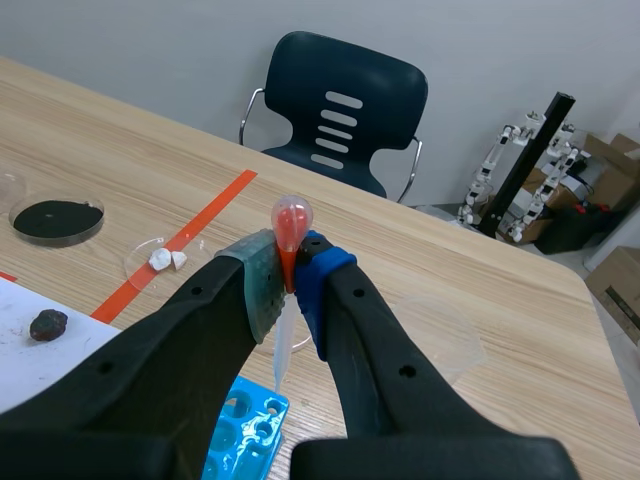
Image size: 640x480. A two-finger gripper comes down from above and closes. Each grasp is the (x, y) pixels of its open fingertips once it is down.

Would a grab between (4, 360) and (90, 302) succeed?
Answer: Yes

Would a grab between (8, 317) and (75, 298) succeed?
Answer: No

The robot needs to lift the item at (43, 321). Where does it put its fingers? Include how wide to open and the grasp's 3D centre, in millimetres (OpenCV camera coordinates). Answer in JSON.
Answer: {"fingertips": [[15, 340], [83, 317]], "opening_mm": 49, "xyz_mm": [-234, 77, 329]}

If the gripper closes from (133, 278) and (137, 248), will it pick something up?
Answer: No

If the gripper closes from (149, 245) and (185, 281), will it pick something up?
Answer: Yes

